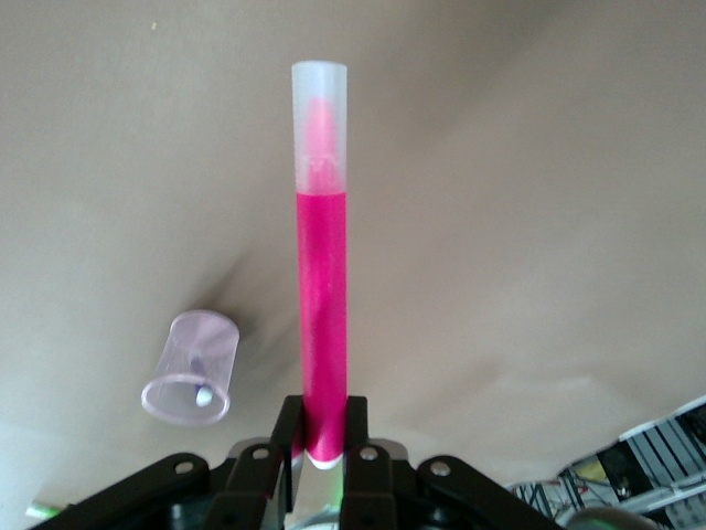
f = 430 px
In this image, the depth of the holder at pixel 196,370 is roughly 17.5 inches.
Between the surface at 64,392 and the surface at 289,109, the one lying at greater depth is the surface at 64,392.
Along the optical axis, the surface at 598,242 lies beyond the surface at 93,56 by 5.5 inches.
